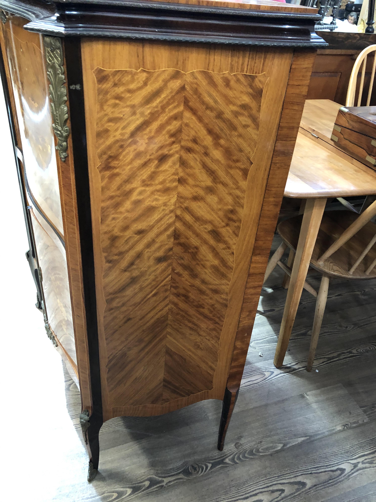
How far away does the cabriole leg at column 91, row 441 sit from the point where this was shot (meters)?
1.668 meters

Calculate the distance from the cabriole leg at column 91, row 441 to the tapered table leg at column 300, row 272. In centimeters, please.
89.0 centimeters

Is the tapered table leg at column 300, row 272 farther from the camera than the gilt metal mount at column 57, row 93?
Yes

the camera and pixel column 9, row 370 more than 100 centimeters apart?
Yes

